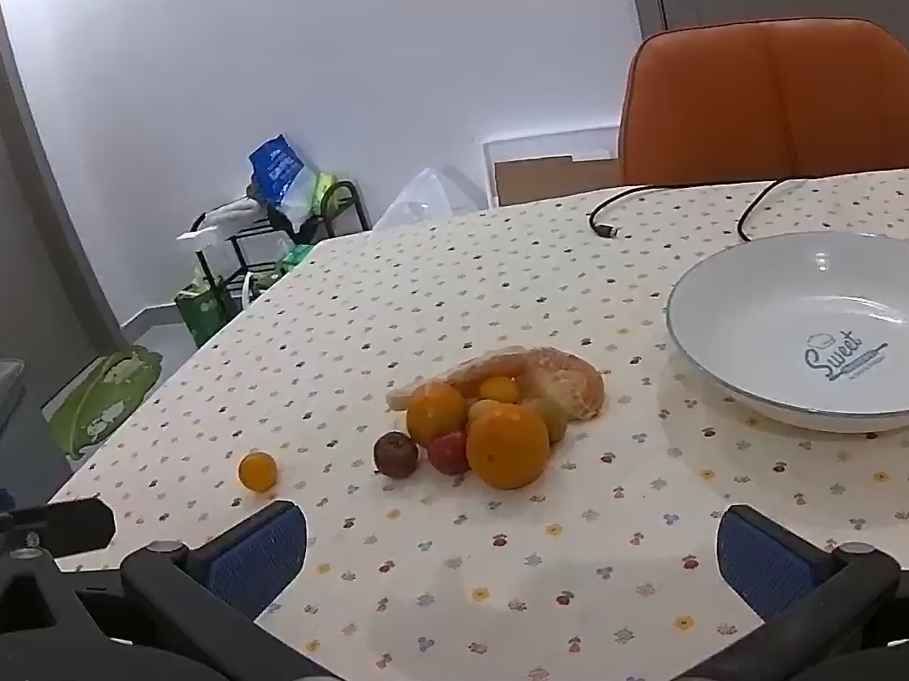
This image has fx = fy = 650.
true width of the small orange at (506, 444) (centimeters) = 4.3
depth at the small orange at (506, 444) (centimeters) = 31.2
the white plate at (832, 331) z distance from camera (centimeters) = 36.6
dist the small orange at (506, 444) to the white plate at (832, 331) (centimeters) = 21.8
